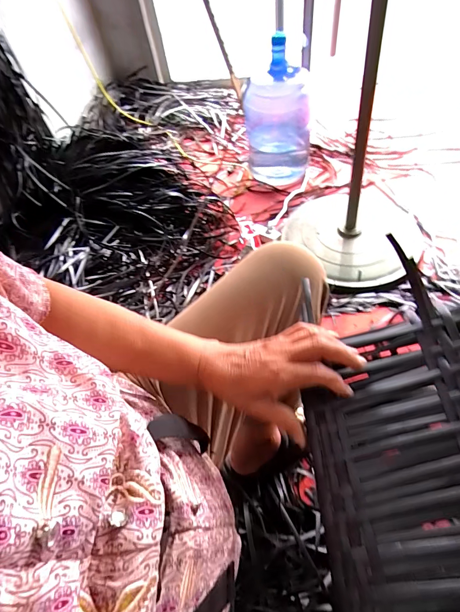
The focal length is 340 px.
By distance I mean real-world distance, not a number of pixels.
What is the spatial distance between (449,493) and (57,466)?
0.962ft

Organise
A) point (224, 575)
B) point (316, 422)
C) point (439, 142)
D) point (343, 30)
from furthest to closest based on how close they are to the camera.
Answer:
1. point (439, 142)
2. point (343, 30)
3. point (316, 422)
4. point (224, 575)

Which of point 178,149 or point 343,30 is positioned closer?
point 343,30

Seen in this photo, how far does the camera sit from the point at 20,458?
173mm

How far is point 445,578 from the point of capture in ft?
0.832

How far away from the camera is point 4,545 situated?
14.9 cm

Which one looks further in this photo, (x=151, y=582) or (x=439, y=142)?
(x=439, y=142)

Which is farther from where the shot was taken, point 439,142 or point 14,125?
point 439,142

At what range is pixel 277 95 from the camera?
3.926 feet

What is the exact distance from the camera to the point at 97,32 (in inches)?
79.05

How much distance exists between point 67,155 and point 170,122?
672 mm

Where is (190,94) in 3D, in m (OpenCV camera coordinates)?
(-0.241, -1.294, 2.094)

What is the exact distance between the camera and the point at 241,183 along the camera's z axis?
1.431 meters

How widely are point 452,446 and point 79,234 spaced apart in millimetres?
1196

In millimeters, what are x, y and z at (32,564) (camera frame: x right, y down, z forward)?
(-95, 125, 165)

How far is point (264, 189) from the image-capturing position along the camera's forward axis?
1.414 m

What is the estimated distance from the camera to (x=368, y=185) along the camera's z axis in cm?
135.3

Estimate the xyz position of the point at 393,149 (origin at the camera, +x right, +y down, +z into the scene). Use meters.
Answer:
(0.714, -0.681, 1.493)

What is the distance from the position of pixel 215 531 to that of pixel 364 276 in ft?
2.919

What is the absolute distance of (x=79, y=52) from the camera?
1.761 meters

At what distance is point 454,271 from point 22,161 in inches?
57.72

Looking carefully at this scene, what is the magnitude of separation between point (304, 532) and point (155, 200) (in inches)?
44.14

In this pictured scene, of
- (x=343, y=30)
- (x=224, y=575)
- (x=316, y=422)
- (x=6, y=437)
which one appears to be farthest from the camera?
(x=343, y=30)
